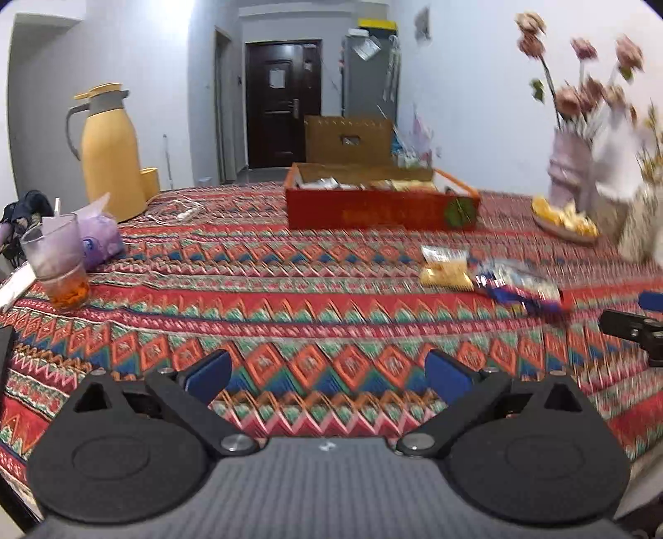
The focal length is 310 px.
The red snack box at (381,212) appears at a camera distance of 48 cm.
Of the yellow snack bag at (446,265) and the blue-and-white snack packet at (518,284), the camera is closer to the blue-and-white snack packet.
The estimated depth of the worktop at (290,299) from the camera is 33 cm.
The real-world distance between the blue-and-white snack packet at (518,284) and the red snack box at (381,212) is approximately 25 cm.
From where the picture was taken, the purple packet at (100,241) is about 38 cm away.
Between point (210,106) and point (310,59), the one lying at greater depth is point (310,59).
